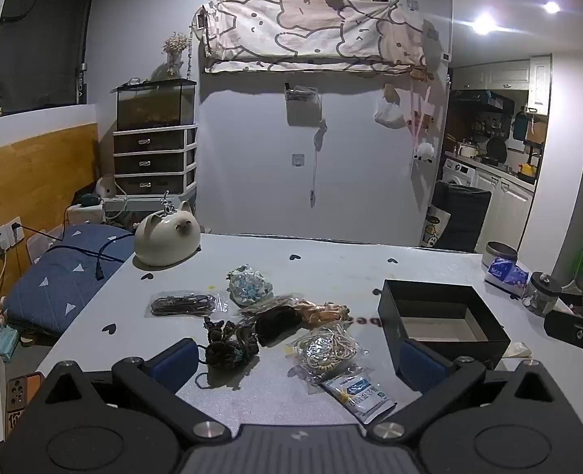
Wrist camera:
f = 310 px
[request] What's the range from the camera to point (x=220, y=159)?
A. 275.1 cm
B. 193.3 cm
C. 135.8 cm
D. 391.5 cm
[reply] C
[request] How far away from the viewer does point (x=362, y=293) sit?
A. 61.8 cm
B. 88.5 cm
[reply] A
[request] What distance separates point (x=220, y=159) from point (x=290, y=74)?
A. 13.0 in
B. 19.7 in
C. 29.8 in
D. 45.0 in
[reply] B
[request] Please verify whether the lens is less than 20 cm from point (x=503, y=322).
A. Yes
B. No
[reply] B
